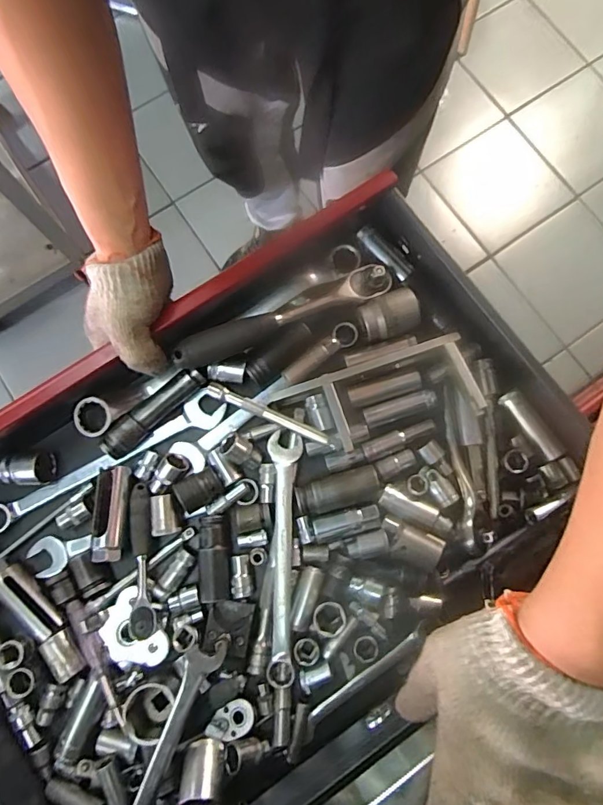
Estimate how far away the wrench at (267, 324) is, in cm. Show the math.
Edge pixels: (173, 362), (390, 275)
Actual size across the view ~ 24.3 cm
Apparent size = sqrt((390 - 173)**2 + (362 - 275)**2) = 234 px
Focal length ~ 460 px
Distance = focal length * actual size / apparent size = 460 * 24.3 / 234 = 47.8 cm
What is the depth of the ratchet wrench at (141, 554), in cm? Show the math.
Edge pixels: (143, 483), (142, 640)
Actual size across the view ~ 15.1 cm
Apparent size = sqrt((143 - 142)**2 + (640 - 483)**2) = 157 px
Distance = focal length * actual size / apparent size = 460 * 15.1 / 157 = 44.2 cm
